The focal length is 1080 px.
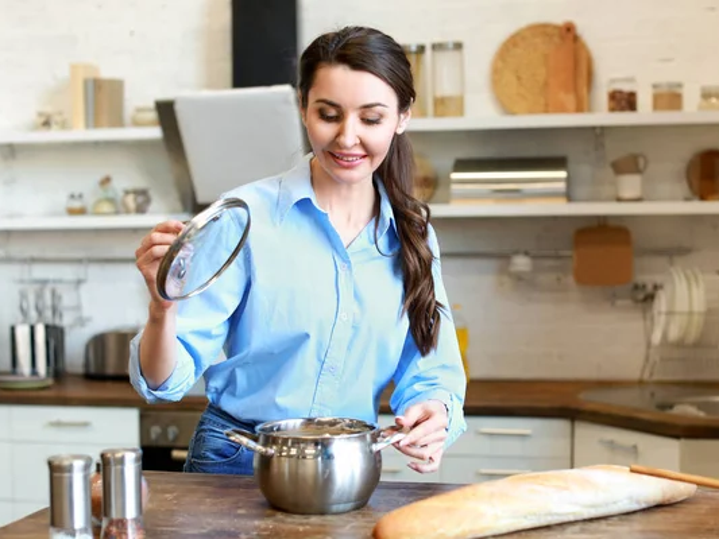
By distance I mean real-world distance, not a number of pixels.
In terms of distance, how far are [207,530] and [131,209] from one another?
2.79 meters

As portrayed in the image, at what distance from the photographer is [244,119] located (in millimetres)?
3868

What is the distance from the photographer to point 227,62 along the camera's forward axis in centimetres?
431

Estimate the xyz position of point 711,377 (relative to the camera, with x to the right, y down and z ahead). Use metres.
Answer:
(1.32, 0.41, 4.05)

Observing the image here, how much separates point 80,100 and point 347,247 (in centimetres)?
251

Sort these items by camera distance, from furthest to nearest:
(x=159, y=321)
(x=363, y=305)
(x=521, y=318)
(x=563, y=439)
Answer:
(x=521, y=318)
(x=563, y=439)
(x=363, y=305)
(x=159, y=321)

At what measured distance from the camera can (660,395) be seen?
12.5ft

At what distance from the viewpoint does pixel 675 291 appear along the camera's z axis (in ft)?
12.7

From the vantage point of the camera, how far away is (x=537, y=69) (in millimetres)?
4053

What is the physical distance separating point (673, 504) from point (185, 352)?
0.88 metres

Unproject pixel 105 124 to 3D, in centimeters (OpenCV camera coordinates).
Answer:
(-101, -58, 428)

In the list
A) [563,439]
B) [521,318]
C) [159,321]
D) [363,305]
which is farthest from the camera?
[521,318]

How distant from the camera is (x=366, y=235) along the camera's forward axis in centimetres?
212

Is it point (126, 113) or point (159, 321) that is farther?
point (126, 113)

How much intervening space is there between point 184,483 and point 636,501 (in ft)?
2.58

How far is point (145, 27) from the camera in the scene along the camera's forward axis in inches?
173

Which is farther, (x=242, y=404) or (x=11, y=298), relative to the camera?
(x=11, y=298)

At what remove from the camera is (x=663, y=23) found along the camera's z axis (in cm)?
405

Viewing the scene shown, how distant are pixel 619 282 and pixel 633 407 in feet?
2.25

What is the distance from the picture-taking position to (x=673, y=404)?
3.73 meters

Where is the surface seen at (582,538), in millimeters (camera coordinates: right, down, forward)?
(336, 406, 1628)

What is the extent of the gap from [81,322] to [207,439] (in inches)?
102

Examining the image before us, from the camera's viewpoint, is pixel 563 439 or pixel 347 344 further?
pixel 563 439
